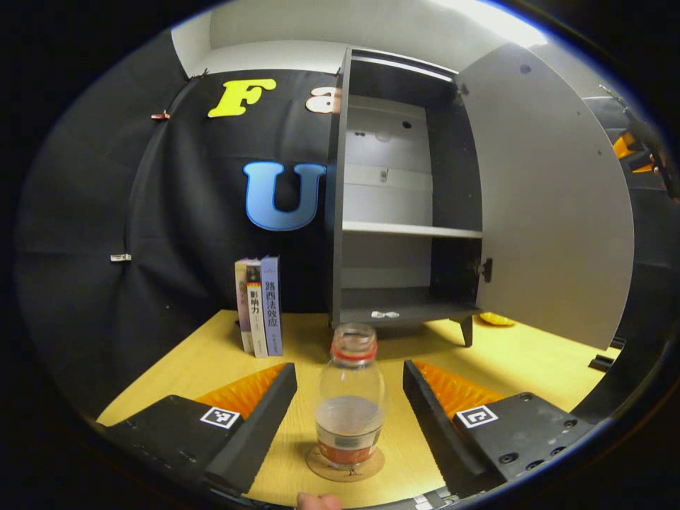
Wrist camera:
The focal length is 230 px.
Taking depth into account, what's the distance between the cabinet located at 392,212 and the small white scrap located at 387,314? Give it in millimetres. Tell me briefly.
Somewhere around 388 mm.
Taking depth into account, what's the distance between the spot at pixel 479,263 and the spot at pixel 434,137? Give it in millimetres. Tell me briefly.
Somewhere around 542 mm.
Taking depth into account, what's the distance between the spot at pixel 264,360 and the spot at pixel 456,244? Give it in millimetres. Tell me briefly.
Somewhere around 600 mm.
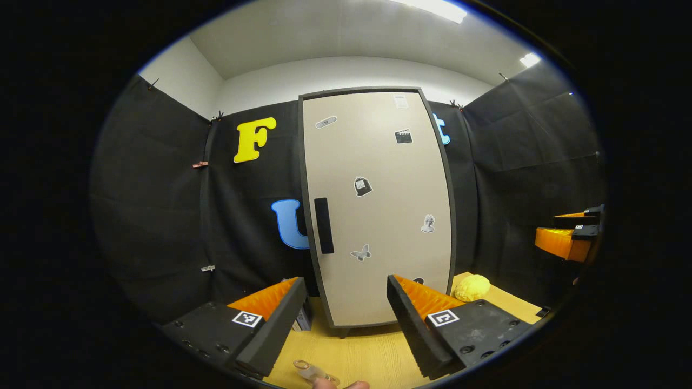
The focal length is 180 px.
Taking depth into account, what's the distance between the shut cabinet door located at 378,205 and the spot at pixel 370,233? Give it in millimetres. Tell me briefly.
Somewhere around 79 mm.
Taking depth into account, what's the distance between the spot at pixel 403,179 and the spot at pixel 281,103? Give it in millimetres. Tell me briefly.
Somewhere around 1012 mm.
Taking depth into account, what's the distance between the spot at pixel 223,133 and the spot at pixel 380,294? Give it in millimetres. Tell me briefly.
Somewhere around 1302 mm.
